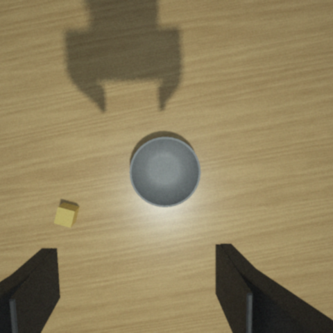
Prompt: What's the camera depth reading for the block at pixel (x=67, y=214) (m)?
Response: 0.402

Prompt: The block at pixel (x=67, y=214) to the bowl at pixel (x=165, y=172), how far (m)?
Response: 0.170

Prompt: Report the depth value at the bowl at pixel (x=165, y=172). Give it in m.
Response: 0.426

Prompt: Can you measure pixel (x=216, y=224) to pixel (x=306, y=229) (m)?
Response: 0.150

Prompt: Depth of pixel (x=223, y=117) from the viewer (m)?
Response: 0.425

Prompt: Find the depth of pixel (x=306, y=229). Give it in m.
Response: 0.455

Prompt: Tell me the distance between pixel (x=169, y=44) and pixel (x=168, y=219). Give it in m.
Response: 0.281

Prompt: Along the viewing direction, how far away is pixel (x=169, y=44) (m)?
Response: 0.407

